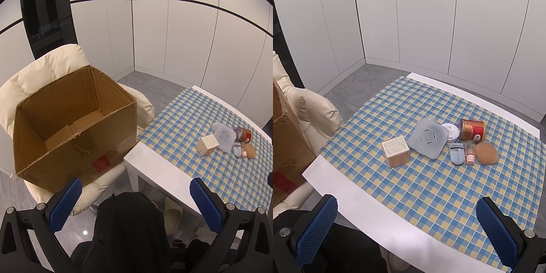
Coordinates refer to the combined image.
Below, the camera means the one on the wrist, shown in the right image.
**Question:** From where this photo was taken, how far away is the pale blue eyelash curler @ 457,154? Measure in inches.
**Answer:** Roughly 14.9 inches.

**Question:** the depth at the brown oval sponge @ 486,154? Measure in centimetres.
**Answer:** 37.5 centimetres, roughly.

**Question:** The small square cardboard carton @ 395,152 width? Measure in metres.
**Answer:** I'd estimate 0.053 metres.

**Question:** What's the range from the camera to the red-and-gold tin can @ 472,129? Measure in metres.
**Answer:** Roughly 0.380 metres.

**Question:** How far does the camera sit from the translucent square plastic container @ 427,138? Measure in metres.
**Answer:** Its depth is about 0.379 metres.

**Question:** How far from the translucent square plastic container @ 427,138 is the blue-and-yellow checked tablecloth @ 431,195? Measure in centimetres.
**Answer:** Best guess: 12.8 centimetres.

